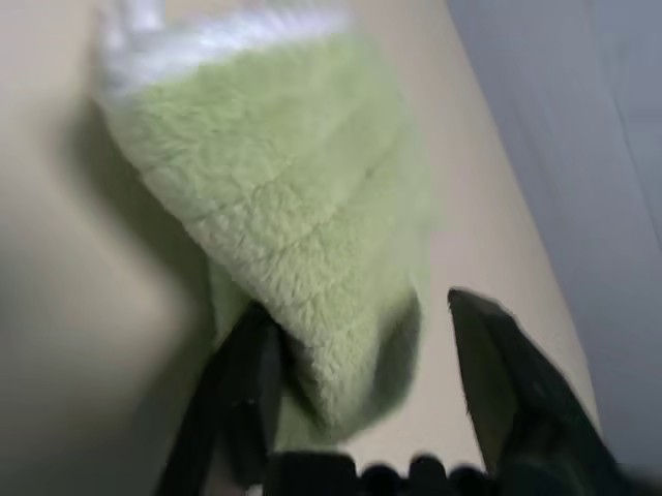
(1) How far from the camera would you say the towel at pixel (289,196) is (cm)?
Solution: ~10.3 cm
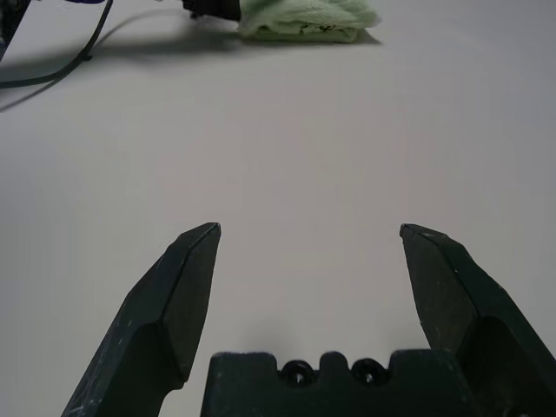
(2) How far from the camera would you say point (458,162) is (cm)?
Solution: ~25.2 cm
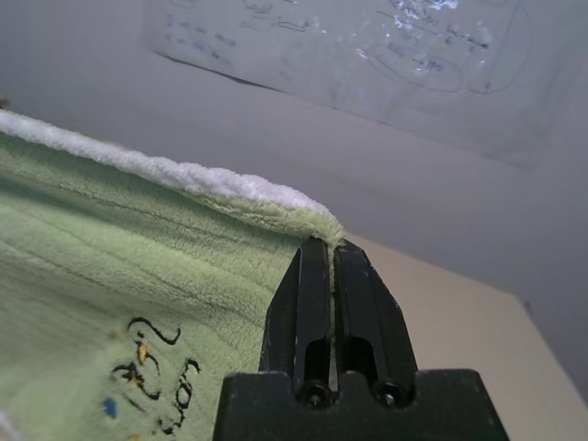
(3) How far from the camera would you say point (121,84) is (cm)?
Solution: ~133.6 cm
